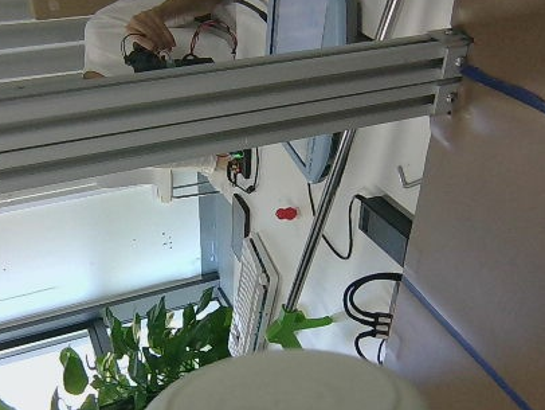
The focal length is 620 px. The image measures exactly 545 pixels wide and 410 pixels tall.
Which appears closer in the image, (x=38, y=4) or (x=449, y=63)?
(x=449, y=63)

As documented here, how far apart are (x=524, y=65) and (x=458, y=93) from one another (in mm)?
69

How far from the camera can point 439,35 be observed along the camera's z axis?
0.52m

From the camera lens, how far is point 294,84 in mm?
470

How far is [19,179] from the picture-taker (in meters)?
0.41

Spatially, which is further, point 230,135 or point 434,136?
point 434,136

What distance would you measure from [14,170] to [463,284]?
1.338 feet

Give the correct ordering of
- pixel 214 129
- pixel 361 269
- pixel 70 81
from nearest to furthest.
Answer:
pixel 70 81, pixel 214 129, pixel 361 269

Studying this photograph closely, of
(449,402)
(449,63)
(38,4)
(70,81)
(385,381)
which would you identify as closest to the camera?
(385,381)

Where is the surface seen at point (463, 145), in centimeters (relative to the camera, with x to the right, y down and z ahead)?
(16.6, -5.1, 55.1)

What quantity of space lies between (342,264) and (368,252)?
0.296ft

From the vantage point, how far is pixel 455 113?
549mm

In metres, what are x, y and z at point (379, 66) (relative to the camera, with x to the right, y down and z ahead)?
(0.082, -0.107, 0.490)

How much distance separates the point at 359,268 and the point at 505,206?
40.3 cm

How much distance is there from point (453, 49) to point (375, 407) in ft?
1.47

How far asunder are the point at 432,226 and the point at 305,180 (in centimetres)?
42.1

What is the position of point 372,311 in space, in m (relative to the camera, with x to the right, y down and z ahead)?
(0.138, 0.147, 0.860)

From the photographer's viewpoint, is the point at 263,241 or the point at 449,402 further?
the point at 263,241

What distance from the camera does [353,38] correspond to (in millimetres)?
786

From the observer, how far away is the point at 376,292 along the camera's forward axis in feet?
2.75

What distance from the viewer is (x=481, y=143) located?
53.1 centimetres

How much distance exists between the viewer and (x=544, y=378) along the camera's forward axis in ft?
1.70

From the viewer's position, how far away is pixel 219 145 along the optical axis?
464 millimetres
